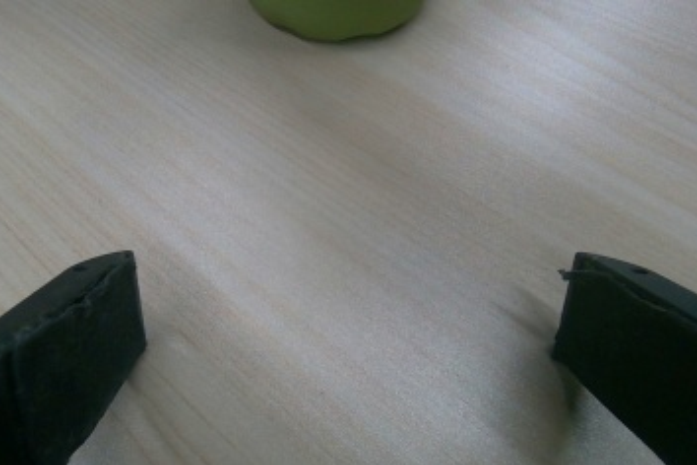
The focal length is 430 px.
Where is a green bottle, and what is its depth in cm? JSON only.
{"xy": [325, 20], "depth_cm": 13.0}
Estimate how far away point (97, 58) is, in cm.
13.9
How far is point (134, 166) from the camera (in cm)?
11.9
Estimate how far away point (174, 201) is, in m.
0.11
